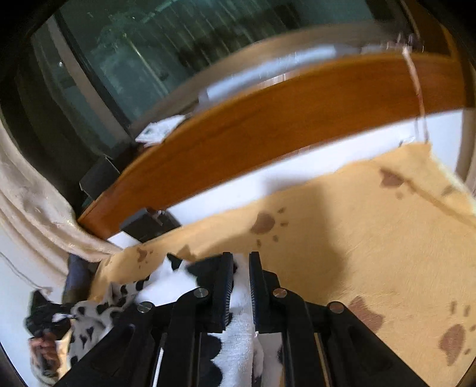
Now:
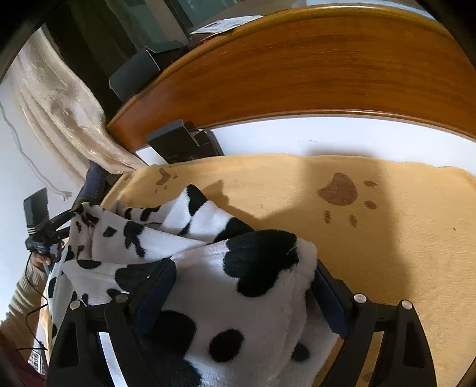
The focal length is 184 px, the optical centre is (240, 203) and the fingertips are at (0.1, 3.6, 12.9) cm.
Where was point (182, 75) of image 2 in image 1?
[137, 174]
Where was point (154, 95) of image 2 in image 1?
[118, 191]
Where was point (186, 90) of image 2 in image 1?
[142, 185]
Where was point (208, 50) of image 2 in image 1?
[151, 154]
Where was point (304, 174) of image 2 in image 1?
[240, 221]
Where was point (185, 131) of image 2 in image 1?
[149, 216]
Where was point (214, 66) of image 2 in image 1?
[159, 164]
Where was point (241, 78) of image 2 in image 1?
[179, 170]
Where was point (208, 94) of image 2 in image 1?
[159, 185]
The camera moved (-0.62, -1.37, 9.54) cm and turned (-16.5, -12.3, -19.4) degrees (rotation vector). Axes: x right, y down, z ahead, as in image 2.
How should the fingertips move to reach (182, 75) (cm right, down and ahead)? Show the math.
Match in image 1: (137, 174)
Lens distortion: too large to triangulate
Depth by eye ~ 18.1 cm
Right of the camera ~ -7.3 cm
Down from the camera ~ -16.2 cm
From the fingertips = (right, down, depth) - fingertips = (-7.3, -16.2, 18.1) - (0.1, 3.6, 12.9) = (-7.4, -19.8, 5.2) cm
Between the fingers? no
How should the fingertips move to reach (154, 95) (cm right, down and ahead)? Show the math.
Match in image 1: (118, 191)
Lens distortion: too large to triangulate
Depth by eye ~ 22.6 cm
Right of the camera ~ -13.3 cm
Down from the camera ~ -16.9 cm
From the fingertips = (right, down, depth) - fingertips = (-13.3, -16.9, 22.6) - (0.1, 3.6, 12.9) = (-13.4, -20.5, 9.7) cm
Between the fingers? no
